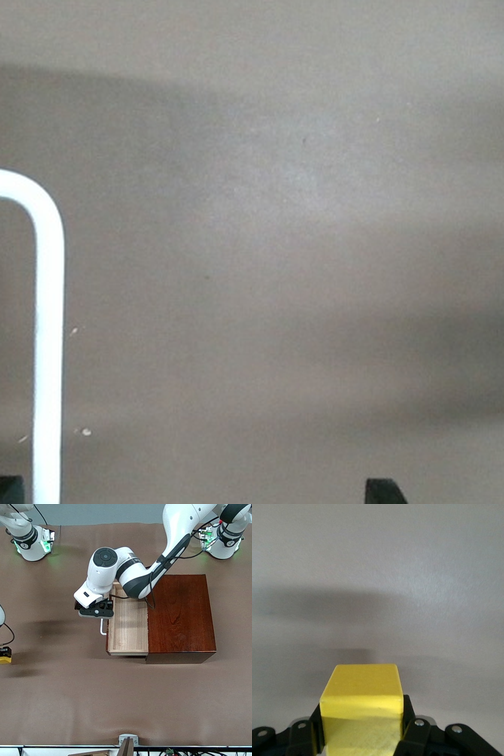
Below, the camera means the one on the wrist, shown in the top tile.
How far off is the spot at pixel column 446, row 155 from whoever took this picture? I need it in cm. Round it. approx. 36 cm
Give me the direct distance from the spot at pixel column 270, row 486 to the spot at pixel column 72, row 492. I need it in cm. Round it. approx. 11 cm
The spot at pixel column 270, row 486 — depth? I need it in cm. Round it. approx. 33 cm
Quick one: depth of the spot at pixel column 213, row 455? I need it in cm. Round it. approx. 32 cm
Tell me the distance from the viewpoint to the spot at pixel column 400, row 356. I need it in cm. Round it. approx. 35 cm
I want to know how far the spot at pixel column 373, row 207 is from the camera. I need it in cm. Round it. approx. 34 cm
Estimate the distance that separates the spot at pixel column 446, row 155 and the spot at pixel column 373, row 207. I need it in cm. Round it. approx. 6 cm
